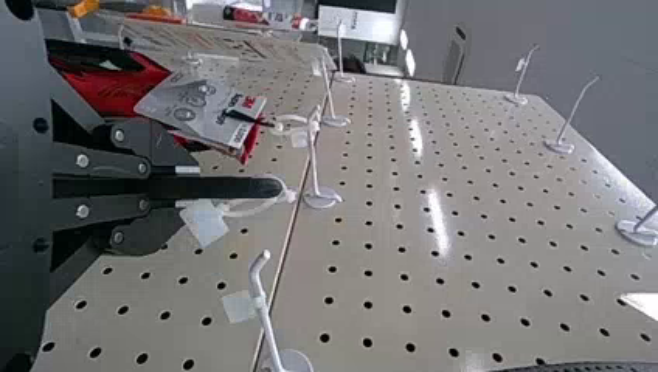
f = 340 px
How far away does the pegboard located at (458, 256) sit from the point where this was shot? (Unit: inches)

It's roughly 11.5in from the lens.

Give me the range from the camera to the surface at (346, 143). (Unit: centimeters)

About 43.5cm from the camera.

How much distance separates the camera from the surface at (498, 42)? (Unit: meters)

The surface at (498, 42) sits about 3.129m away.

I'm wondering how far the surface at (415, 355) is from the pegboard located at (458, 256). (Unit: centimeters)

Approximately 10.3cm.

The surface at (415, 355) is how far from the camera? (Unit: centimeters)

It's 22.0cm away.

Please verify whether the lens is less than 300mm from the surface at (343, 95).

no

